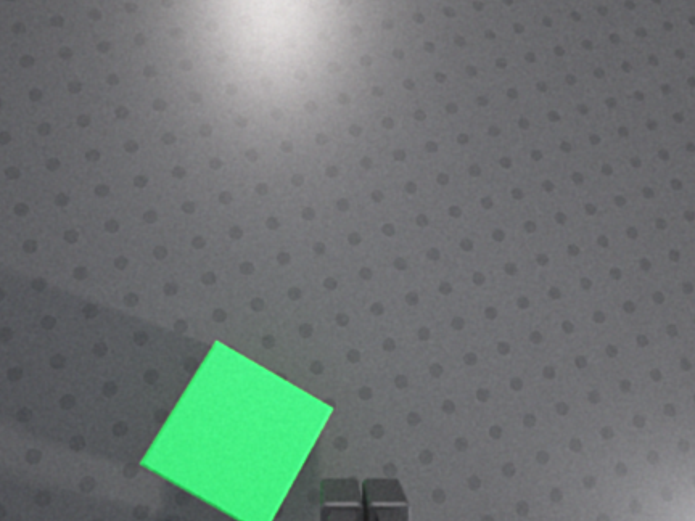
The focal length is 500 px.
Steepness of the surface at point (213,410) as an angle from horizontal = 0°
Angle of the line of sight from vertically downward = 17°
